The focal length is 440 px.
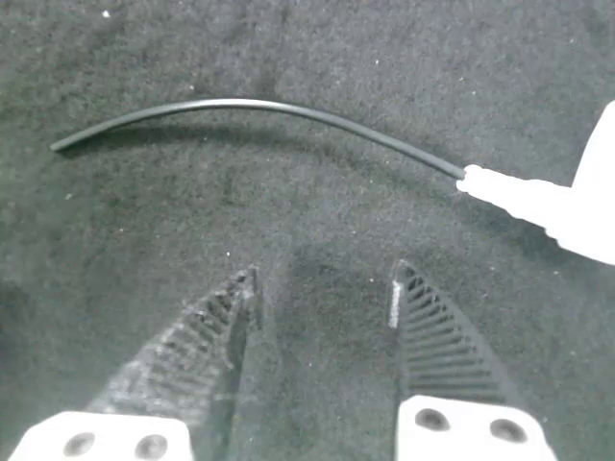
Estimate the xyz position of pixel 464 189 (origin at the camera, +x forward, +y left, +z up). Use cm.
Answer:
(12.5, -4.6, 1.0)

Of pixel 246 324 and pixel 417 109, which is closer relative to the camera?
pixel 246 324

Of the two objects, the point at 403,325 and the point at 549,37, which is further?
the point at 549,37

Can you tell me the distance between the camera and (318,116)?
13.2 centimetres

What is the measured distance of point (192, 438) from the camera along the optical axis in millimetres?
76

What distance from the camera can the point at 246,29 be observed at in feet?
0.449

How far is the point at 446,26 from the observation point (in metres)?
0.137

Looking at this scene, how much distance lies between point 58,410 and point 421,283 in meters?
0.121

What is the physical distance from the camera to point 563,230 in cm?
12.5

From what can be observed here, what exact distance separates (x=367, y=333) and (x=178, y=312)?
61 millimetres

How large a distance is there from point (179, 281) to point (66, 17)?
0.295 feet

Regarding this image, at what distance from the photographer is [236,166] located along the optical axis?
5.43 inches

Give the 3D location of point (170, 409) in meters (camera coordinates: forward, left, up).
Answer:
(0.080, 0.024, -0.034)

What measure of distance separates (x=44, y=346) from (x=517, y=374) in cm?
15.1

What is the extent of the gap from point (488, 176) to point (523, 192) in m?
0.010

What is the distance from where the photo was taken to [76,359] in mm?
140

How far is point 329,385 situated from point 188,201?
7.4 cm

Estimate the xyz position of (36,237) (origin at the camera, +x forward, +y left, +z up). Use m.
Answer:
(0.139, 0.084, -0.004)

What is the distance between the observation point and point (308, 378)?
0.457 ft

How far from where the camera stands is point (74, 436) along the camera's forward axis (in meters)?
0.072
